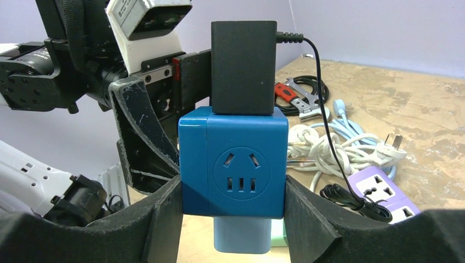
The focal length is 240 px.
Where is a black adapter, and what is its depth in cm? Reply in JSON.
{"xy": [243, 38], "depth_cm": 12.2}
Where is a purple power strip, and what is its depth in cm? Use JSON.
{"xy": [370, 182], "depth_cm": 31.2}
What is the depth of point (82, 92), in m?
0.260
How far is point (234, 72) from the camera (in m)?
0.125
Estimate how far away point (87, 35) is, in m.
0.213
